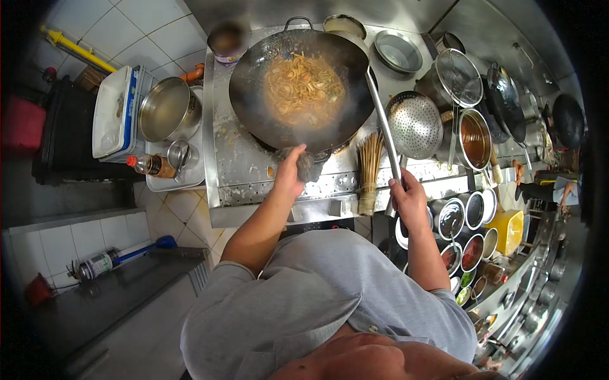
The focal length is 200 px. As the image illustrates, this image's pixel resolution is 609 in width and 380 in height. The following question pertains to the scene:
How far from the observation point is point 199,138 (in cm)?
73.0

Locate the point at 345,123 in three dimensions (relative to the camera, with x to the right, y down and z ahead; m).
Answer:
(0.135, -0.156, 0.508)

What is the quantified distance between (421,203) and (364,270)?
0.186 m

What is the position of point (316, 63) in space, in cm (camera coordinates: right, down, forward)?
(7.0, -41.0, 58.9)

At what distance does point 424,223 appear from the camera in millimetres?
331

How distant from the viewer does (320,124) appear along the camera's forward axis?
587 mm

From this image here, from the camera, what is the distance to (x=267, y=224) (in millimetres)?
413

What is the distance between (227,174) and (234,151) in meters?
0.089

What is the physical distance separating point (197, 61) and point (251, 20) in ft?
2.303

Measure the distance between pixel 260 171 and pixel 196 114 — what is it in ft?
1.153

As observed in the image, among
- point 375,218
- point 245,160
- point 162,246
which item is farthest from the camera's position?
point 162,246

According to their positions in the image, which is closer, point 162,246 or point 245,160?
point 245,160

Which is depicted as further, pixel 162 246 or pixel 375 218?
pixel 162 246

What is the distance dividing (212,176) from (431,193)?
0.855 metres

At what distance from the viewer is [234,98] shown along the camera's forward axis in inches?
20.45

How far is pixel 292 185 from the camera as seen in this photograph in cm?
45.6

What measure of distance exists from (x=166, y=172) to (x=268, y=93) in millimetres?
489

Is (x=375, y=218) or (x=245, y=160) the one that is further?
(x=375, y=218)

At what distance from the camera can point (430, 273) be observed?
30.0cm

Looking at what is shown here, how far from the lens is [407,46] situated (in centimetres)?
64.3

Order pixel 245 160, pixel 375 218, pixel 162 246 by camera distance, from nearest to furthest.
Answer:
pixel 245 160 < pixel 375 218 < pixel 162 246

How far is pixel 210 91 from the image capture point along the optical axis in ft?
2.249

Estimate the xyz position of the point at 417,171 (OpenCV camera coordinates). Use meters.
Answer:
(0.488, -0.037, 0.674)
